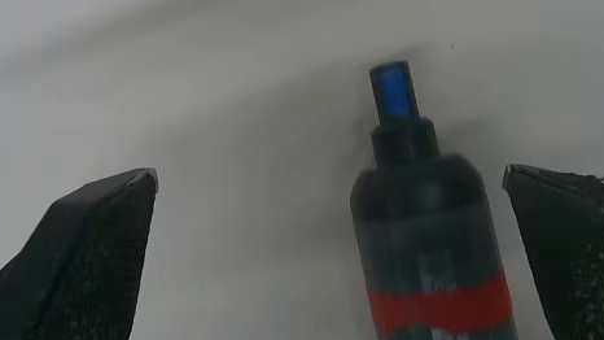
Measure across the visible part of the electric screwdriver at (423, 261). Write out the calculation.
Real size ≈ 3.5 cm
Edges: (364, 274), (497, 246)
Size in pixels = √((497 − 364)² + (274 − 246)²) = 136 px
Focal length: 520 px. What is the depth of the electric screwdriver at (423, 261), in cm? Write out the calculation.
Distance from the camera = focal length × real size ÷ size in pixels = 520 × 3.5 ÷ 136 = 13.4 cm
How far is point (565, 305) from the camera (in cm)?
8.0
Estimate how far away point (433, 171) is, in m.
0.129
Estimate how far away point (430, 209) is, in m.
0.125
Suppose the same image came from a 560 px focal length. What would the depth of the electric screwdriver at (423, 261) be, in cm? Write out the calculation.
Distance from the camera = focal length × real size ÷ size in pixels = 560 × 3.5 ÷ 136 = 14.4 cm
